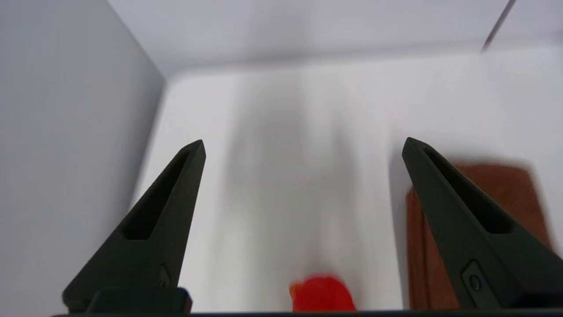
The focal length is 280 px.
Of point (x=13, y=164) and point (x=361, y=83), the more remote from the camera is point (x=361, y=83).
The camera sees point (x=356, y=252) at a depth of 24 centimetres.
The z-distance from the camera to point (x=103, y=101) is 28 centimetres.
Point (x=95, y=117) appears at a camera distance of 27 centimetres.
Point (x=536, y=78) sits 29 centimetres from the camera.
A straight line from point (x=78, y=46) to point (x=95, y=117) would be 6 centimetres long.
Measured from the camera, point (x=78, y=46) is 25 centimetres away.
